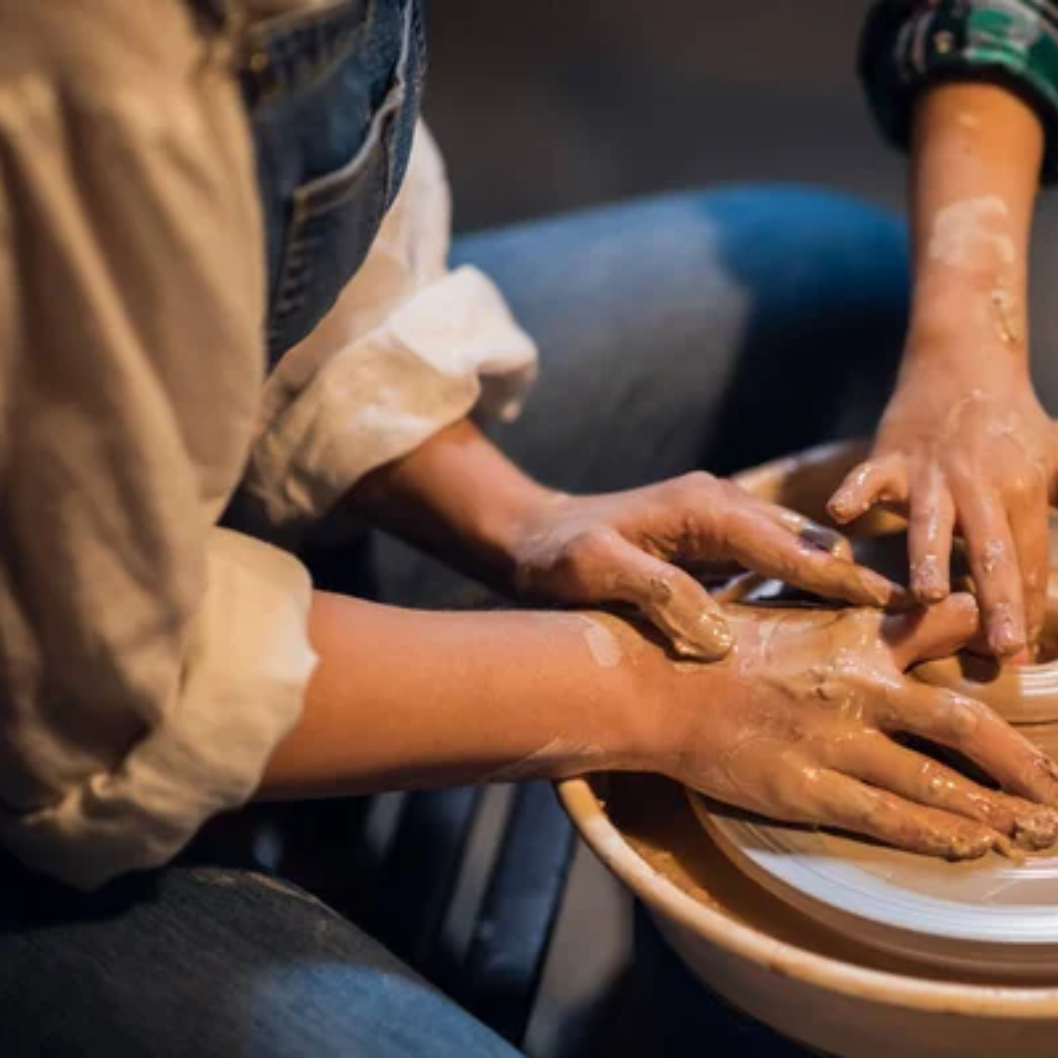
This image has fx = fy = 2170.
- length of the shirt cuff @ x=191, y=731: 0.14 m
